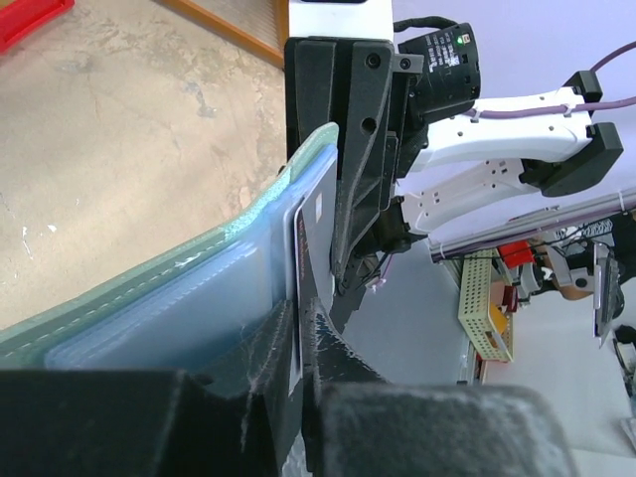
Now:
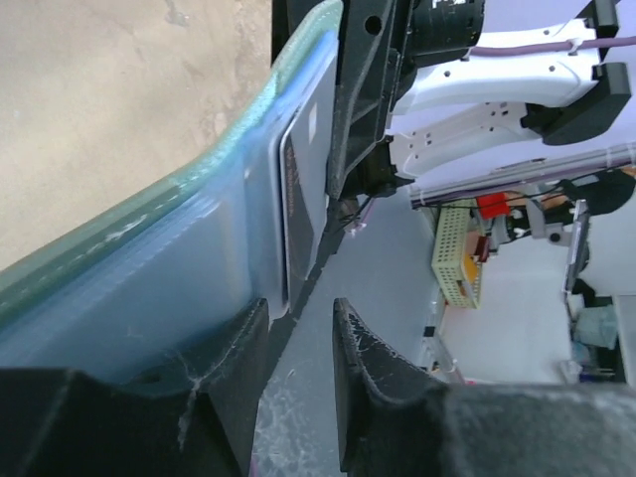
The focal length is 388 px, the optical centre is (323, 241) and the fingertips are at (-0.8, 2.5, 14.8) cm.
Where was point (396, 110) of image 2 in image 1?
[410, 171]
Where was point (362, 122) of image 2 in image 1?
[365, 200]
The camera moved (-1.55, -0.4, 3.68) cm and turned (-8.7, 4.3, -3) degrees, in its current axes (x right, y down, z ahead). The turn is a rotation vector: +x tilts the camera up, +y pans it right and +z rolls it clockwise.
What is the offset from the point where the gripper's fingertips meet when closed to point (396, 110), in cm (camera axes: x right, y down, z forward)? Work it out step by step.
Match in image 1: (410, 171)
Lens distortion: small
Without the rotation = (410, 171) rotated by (8.7, -4.3, 3) degrees = (388, 114)
Disparity in x = 388 − 396 = -8 px, too small to triangulate
Depth by eye ≈ 35.6 cm
Right of the camera = (x − centre x) × depth ÷ focal length = (396 − 323) × 35.6 ÷ 388 = 6.7 cm
Down from the camera = (y − centre y) × depth ÷ focal length = (110 − 241) × 35.6 ÷ 388 = -12.0 cm
Offset = (right, down, depth) − fingertips = (6.7, -12.0, 35.6) − (-0.8, 2.5, 14.8) = (7.5, -14.5, 20.8) cm
Is that point where the fingertips would close? no
